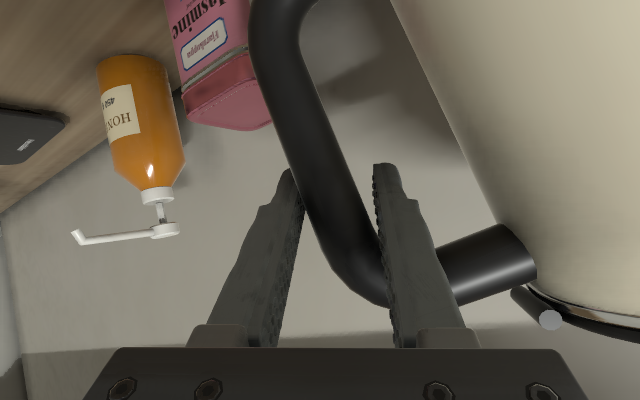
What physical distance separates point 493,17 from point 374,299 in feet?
0.330

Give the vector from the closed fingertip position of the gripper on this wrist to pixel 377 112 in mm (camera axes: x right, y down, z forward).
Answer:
(41, -68, 133)

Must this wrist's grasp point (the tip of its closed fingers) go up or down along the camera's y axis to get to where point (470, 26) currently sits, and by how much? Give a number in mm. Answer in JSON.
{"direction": "up", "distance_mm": 41}

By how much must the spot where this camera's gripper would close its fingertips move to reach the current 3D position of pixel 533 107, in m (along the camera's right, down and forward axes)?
(0.049, -0.016, -0.075)

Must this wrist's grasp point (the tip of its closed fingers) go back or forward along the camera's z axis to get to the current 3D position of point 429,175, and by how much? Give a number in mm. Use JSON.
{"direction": "forward", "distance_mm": 112}

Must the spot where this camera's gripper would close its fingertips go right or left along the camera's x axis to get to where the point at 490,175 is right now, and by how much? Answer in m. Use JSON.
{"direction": "right", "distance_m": 0.051}

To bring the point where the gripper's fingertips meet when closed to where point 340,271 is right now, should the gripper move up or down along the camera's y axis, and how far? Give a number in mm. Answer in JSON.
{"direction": "down", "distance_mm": 38}

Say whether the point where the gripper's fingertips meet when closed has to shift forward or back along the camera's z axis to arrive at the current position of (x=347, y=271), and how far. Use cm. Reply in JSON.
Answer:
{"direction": "back", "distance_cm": 3.6}

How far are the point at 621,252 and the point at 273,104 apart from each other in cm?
12.1

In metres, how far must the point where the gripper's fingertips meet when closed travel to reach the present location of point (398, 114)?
0.151

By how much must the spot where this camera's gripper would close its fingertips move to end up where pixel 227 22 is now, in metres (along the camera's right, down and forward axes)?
(-0.069, -0.105, 0.051)

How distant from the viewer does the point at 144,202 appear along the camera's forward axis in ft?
1.115

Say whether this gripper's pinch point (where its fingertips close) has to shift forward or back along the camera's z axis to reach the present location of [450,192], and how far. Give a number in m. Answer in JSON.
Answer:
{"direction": "forward", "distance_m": 0.104}

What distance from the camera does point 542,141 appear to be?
0.309 ft

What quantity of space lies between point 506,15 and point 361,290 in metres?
0.100

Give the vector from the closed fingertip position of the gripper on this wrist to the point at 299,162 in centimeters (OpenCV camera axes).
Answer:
(-1.8, -0.5, -3.4)

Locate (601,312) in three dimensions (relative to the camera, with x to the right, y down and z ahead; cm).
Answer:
(8.3, 3.3, 9.9)

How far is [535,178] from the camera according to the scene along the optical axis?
10.1cm

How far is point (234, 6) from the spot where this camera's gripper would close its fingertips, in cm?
14.2

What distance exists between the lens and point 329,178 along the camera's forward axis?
5.18 inches
